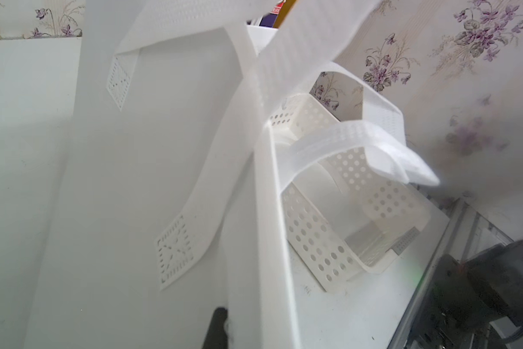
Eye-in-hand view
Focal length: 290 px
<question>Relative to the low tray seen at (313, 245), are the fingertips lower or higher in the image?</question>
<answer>lower</answer>
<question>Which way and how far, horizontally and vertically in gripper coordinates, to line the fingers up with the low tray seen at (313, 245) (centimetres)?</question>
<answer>right: 10.5 cm and down: 18.5 cm</answer>
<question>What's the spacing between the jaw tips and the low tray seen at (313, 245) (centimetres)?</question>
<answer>~31.3 cm</answer>
